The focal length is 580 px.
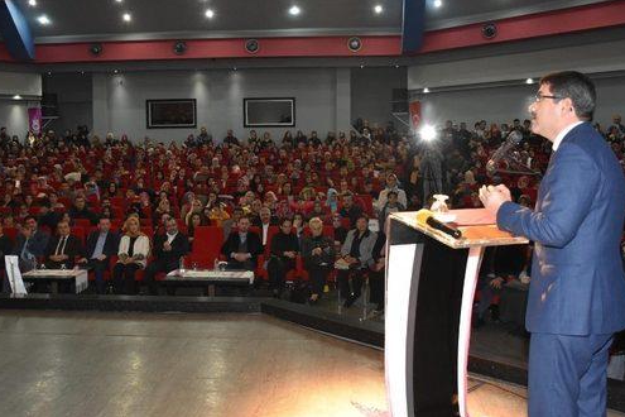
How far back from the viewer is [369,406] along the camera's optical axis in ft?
10.5

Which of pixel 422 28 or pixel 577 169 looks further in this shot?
pixel 422 28

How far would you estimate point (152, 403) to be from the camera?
10.5 feet

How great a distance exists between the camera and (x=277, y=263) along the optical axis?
21.8ft

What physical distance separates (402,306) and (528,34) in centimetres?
1360

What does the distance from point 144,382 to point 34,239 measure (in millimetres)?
4284

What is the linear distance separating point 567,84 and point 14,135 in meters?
18.7

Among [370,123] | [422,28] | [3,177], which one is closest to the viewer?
[3,177]

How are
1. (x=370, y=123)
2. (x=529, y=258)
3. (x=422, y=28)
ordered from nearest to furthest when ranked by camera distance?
(x=529, y=258), (x=422, y=28), (x=370, y=123)

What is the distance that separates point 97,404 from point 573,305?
8.29ft

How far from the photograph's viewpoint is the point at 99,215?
8.45 metres

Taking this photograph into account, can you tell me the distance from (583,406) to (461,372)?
770 mm

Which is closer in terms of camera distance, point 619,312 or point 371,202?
point 619,312

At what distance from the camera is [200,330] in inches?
186

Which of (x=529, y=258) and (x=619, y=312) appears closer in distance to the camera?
(x=619, y=312)

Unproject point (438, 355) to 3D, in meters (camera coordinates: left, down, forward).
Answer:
(-0.57, 0.67, 2.66)

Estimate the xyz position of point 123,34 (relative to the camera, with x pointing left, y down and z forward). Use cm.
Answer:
(554, -508, 1671)

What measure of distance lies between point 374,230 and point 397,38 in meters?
11.1

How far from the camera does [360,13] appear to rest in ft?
51.5

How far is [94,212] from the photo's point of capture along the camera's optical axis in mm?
8563

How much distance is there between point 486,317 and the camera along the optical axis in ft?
19.4

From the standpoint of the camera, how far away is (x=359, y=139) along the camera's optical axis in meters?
16.8

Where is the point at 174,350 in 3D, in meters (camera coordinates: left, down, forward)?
(1.00, 1.04, 4.19)
